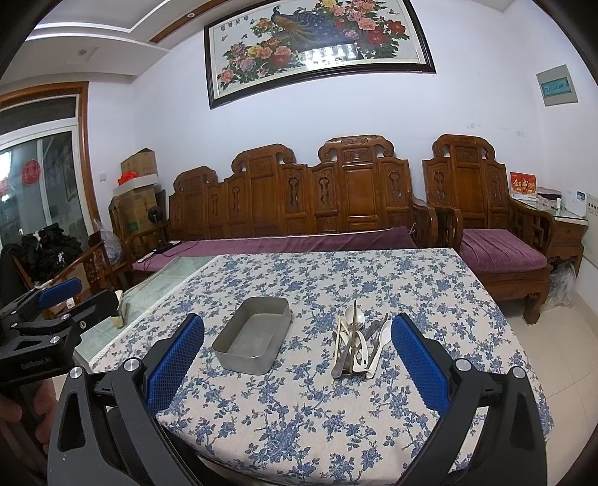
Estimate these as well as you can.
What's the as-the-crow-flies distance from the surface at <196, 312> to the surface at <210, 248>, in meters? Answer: They're about 1.075 m apart.
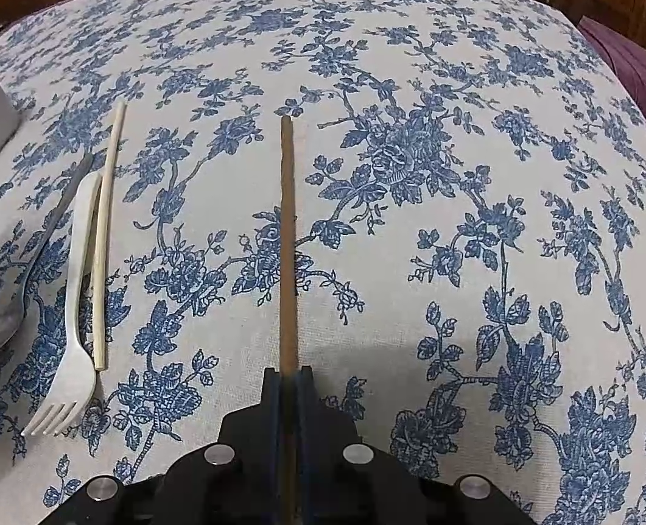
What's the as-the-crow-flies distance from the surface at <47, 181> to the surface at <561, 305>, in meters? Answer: They're about 0.293 m apart.
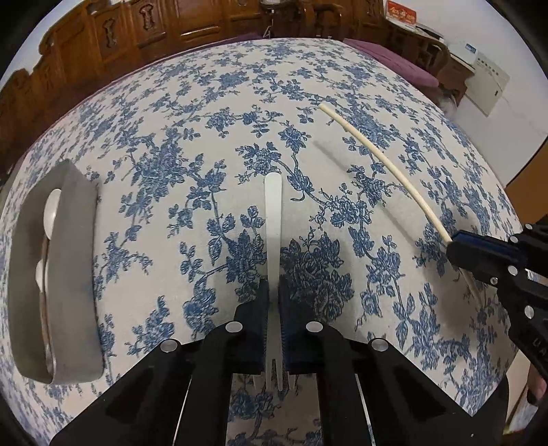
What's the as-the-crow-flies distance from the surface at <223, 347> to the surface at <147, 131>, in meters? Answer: They're about 0.260 m apart.
